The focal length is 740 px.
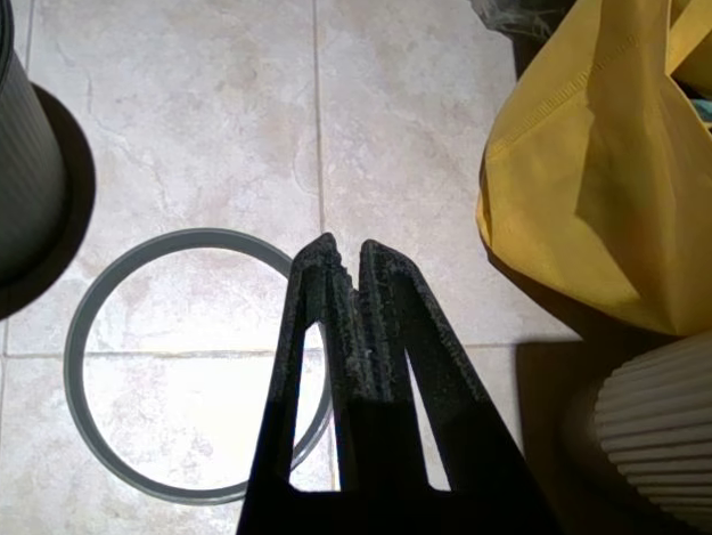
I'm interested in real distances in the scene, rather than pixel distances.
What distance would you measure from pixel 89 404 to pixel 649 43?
1.752 ft

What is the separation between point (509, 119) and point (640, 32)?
0.668ft

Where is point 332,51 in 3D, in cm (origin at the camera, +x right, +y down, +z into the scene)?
(-2.8, -22.8, 78.8)

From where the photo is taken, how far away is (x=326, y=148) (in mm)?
755

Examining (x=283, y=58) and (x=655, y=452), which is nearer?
(x=655, y=452)

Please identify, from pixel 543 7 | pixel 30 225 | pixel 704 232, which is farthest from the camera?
pixel 543 7

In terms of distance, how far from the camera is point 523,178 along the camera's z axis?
0.666 m

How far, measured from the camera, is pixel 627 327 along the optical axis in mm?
731

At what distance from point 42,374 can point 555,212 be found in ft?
1.579

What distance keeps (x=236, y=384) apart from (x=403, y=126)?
0.315m

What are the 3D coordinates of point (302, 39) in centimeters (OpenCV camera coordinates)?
(-5.9, -24.2, 78.9)

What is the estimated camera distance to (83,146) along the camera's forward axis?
0.731 metres

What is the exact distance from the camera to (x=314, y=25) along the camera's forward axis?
0.796 metres

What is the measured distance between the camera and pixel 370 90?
2.557ft

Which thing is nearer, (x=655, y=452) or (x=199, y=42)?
(x=655, y=452)

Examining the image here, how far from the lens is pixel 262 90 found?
0.767 metres

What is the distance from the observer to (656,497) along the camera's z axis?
0.574m

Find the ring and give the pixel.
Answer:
(79, 337)
